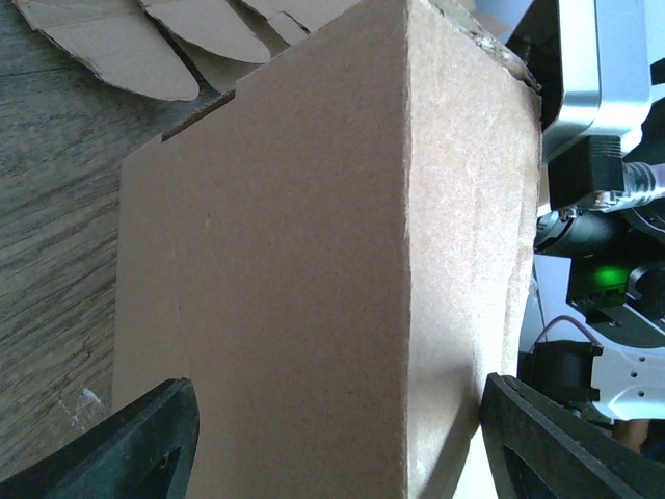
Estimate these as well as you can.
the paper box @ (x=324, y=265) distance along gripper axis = 12 mm
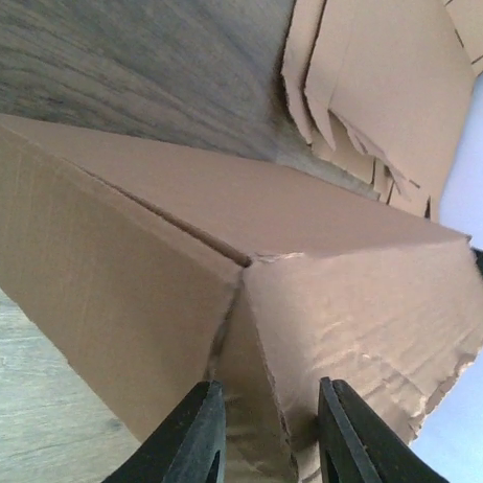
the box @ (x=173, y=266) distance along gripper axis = 24 mm
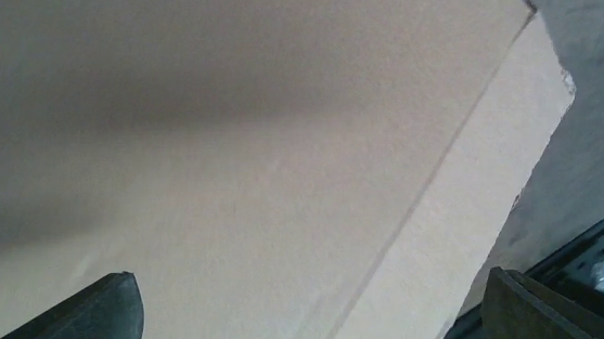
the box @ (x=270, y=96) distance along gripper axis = 56 mm
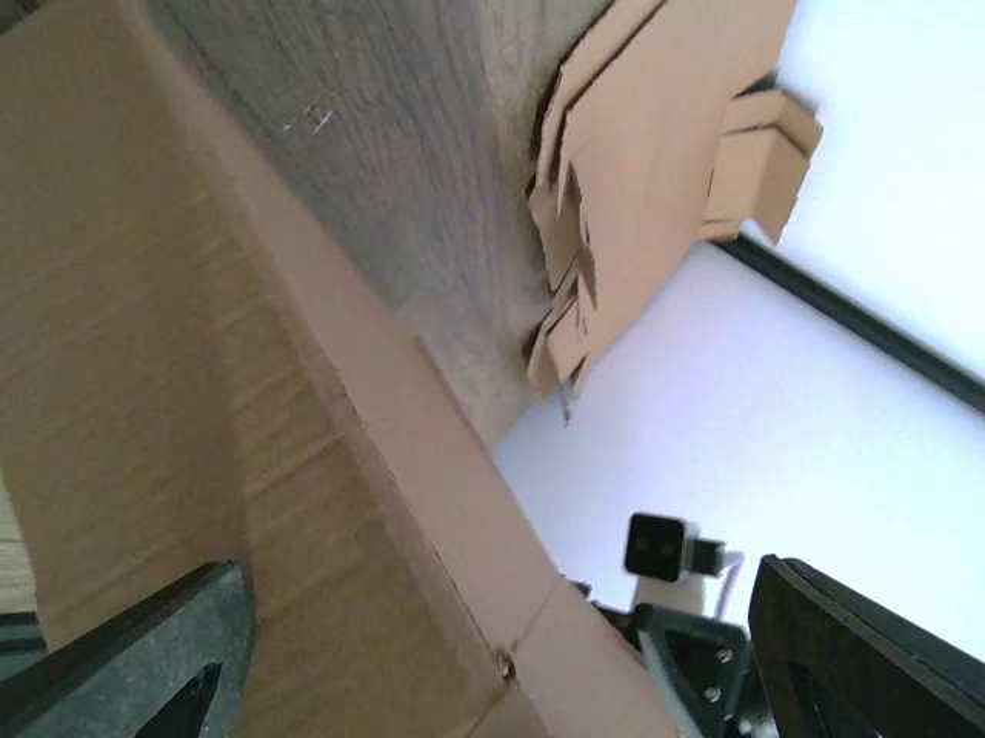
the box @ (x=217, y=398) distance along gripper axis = 21 mm
